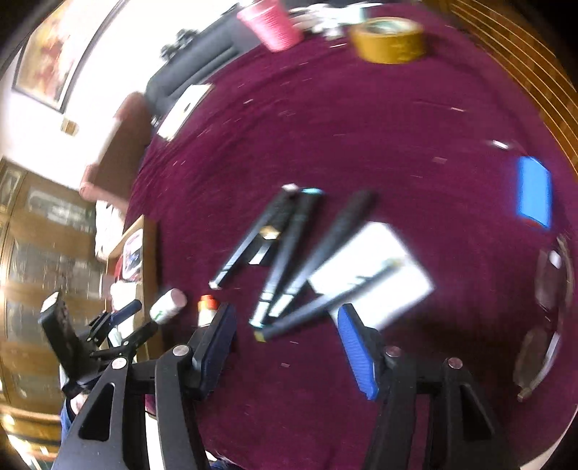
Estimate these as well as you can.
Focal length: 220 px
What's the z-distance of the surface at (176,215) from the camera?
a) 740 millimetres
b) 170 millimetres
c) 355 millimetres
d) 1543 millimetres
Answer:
c
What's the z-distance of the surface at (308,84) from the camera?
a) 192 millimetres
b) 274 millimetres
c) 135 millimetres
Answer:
b
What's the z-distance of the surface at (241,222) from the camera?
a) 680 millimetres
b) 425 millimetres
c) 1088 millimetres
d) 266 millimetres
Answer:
d
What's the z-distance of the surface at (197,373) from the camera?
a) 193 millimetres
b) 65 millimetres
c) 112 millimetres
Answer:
b
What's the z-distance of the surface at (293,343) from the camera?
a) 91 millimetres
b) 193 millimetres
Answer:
b
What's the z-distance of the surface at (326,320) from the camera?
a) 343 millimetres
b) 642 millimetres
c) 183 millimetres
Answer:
c
